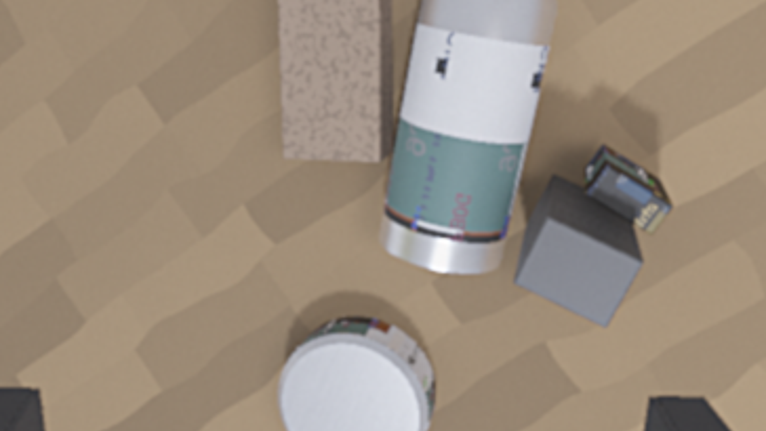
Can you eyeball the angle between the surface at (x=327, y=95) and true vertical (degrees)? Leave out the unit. 90
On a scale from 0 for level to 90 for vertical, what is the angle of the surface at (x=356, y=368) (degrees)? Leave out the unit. 0
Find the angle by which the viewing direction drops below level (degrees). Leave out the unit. 71
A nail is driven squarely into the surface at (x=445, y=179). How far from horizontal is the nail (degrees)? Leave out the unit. 89
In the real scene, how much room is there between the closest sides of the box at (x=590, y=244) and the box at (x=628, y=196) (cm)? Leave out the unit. 0.5
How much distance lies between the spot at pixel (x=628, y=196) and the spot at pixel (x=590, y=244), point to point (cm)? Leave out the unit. 3.8
